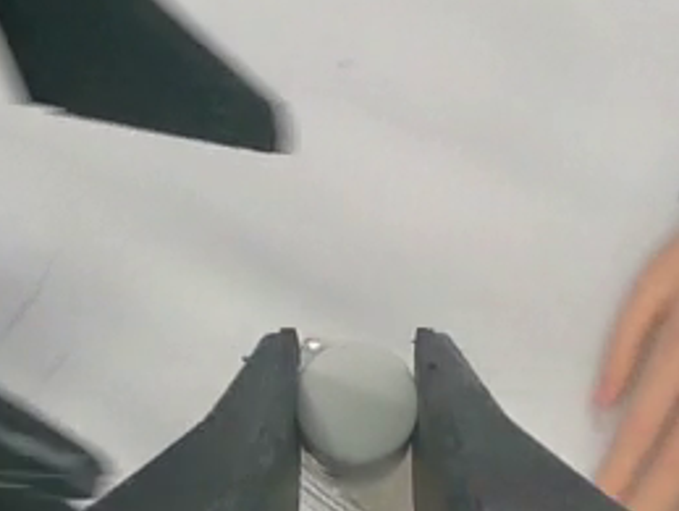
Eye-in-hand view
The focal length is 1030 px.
Is pixel column 85, row 357 out past 38 centimetres from the camera? True or false?
True.

Using depth, how far is pixel column 239, row 124 from pixel column 347, row 313?
Around 27.2 centimetres.

Pixel column 630, row 121 — depth?
Around 49.9 centimetres.

